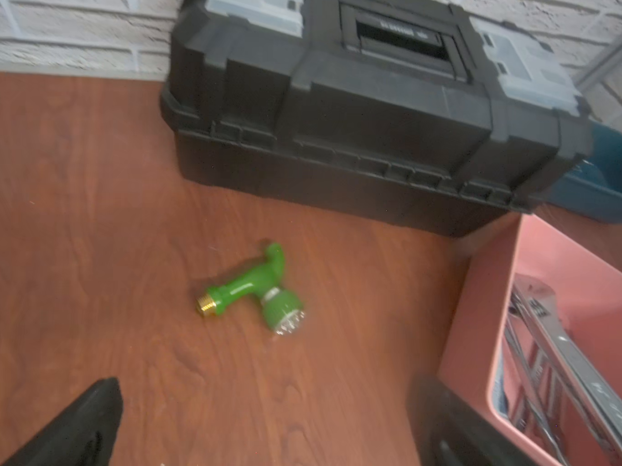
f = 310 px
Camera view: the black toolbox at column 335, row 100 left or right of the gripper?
right
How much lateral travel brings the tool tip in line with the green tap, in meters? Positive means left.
+0.009
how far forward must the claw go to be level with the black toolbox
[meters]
0.216
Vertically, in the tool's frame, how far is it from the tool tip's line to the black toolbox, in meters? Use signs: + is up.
+0.045
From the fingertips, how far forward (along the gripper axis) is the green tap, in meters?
0.184
